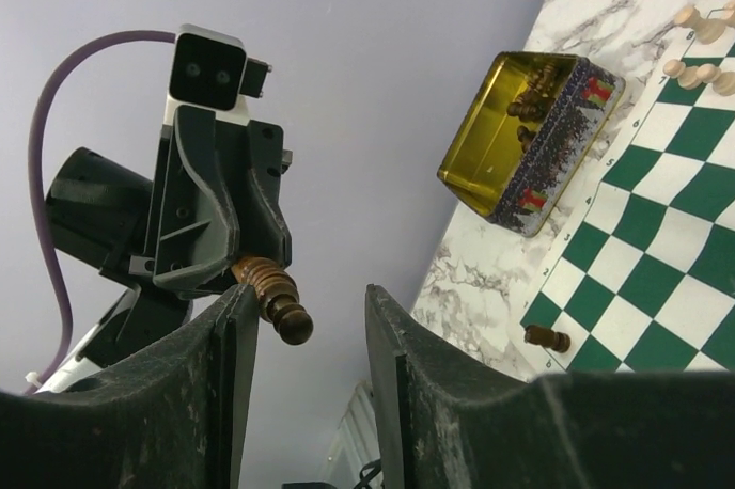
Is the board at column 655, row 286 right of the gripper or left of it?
right
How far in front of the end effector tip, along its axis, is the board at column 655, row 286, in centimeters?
9.9 centimeters
